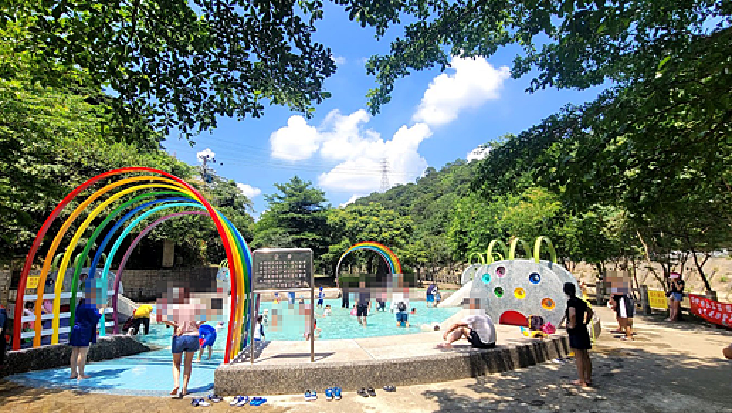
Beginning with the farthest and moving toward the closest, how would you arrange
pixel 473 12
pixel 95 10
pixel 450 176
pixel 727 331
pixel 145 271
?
pixel 450 176
pixel 145 271
pixel 727 331
pixel 473 12
pixel 95 10

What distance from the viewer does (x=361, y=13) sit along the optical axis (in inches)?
183

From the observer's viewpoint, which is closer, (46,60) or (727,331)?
(46,60)

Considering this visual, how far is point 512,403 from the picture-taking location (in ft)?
18.2

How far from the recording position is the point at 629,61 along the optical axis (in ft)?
19.2

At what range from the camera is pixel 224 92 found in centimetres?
491

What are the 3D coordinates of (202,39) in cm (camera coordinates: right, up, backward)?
(-197, 200, -449)

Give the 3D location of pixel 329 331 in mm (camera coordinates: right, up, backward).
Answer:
(-1404, -4774, -14426)

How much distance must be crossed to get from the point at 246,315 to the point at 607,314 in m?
14.7

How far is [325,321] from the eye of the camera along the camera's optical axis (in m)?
16.6

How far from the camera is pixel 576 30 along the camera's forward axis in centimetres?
463

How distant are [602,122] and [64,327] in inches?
481

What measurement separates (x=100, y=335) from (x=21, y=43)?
6.84 m

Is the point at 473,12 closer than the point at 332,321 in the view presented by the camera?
Yes

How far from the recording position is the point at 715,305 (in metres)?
12.9

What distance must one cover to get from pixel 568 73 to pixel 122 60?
6.97m

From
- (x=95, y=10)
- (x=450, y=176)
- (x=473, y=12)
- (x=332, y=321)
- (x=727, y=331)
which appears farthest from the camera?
(x=450, y=176)

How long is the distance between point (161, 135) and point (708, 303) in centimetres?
1704

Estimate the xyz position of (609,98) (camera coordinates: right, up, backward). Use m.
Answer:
(3.57, 1.58, -5.75)

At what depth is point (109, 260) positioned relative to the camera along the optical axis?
374 inches

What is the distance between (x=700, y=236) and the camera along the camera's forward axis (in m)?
16.0

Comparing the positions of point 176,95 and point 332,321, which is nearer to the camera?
point 176,95

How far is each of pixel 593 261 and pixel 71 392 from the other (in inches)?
937
